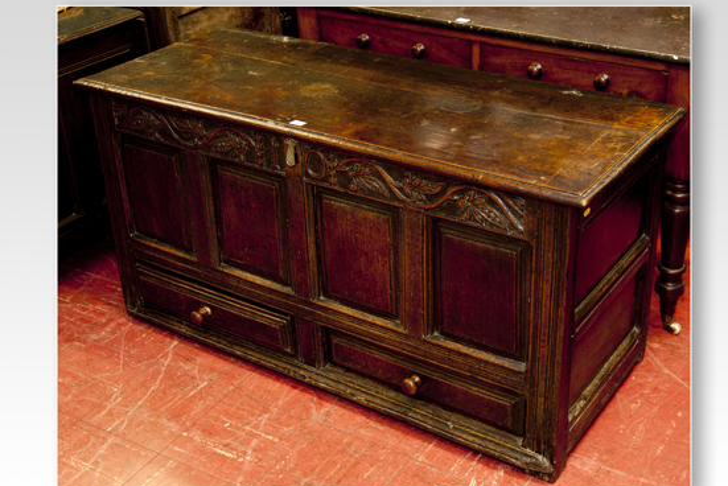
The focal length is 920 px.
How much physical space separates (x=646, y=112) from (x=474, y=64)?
0.79 meters

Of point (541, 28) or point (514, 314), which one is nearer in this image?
point (514, 314)

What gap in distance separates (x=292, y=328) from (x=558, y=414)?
945 mm

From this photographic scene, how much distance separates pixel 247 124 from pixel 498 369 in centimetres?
102

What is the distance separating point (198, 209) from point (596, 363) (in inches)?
54.0

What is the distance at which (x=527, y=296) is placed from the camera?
246 cm

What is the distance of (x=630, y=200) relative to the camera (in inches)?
105

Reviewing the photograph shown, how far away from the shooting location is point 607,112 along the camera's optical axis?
2657 mm

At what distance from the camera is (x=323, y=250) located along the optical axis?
2.82m

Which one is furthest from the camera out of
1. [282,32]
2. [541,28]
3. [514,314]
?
[282,32]

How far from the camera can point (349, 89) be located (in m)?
2.91

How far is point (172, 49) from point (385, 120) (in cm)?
102

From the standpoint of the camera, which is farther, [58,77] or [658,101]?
[58,77]

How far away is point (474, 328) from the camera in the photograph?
2.61 metres

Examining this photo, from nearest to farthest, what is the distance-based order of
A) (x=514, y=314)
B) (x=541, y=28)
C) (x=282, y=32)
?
1. (x=514, y=314)
2. (x=541, y=28)
3. (x=282, y=32)

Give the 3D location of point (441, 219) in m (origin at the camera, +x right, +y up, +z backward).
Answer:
(0.21, 0.06, -2.51)

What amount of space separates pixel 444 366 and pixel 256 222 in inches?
29.7

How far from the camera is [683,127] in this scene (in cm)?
288

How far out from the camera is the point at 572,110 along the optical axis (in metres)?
2.69

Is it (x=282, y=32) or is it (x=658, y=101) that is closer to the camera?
(x=658, y=101)

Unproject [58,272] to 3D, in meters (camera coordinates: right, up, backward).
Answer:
(-1.24, -0.12, -3.73)

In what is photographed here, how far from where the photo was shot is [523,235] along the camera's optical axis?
236cm

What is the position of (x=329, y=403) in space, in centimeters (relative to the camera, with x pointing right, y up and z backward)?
(-11, -53, -302)
